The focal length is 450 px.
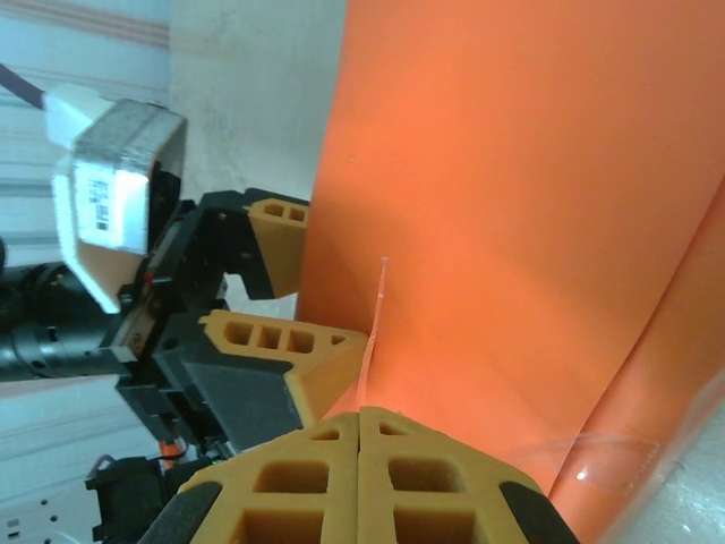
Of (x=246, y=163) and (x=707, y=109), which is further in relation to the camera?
(x=246, y=163)

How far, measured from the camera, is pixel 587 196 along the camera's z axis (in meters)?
0.12

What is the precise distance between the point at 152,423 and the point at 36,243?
22.59 inches

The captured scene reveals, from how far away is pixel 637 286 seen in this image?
4.38 inches

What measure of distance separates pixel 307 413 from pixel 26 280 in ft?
0.47

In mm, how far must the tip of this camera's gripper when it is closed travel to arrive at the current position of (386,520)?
38

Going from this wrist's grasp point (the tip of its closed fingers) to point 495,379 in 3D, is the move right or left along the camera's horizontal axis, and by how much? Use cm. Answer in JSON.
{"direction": "right", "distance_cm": 4.4}

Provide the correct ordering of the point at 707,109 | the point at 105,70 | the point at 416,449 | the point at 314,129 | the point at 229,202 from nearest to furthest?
1. the point at 416,449
2. the point at 707,109
3. the point at 229,202
4. the point at 314,129
5. the point at 105,70

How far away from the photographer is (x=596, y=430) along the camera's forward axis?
123 millimetres

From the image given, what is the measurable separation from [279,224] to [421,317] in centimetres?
8.9

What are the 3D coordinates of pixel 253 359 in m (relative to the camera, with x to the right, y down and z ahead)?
(-0.038, 0.032, 0.158)

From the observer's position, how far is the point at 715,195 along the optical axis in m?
0.10

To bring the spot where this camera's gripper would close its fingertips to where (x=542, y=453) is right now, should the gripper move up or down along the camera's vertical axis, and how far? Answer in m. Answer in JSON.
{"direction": "down", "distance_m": 0.022}

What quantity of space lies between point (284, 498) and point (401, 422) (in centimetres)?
3.0

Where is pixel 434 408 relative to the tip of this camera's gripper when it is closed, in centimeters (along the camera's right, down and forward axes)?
(2.7, 1.8, 7.1)

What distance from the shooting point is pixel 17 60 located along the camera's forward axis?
54.9 centimetres

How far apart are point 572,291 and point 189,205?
0.18m

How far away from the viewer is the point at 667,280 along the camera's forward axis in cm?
10.7

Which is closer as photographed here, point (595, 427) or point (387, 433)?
point (387, 433)

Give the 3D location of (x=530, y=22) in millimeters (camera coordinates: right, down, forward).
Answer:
(48, -69, 124)

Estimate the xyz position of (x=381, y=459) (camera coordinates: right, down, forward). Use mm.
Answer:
(3, 30, 70)

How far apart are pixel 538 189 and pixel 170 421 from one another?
0.17 metres

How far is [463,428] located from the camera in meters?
0.16

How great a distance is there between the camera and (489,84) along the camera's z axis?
134mm

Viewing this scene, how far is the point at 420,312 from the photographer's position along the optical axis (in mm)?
163

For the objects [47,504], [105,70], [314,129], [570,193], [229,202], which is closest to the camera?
[570,193]
